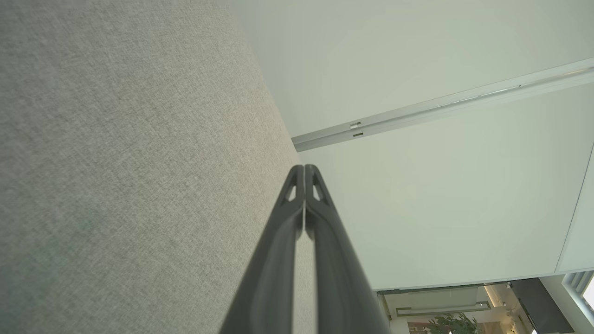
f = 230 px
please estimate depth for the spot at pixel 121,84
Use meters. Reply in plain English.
Roughly 0.150 metres from the viewpoint.
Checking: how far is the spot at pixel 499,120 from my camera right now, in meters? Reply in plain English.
Approximately 0.670 metres.
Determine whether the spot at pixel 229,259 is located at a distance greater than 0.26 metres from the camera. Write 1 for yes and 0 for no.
0
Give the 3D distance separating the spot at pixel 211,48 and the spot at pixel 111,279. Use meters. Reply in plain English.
My estimate is 0.237 metres.
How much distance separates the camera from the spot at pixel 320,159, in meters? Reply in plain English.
Roughly 0.856 metres from the viewpoint.
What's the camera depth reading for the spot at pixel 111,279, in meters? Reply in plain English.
It's roughly 0.124 metres from the lens.
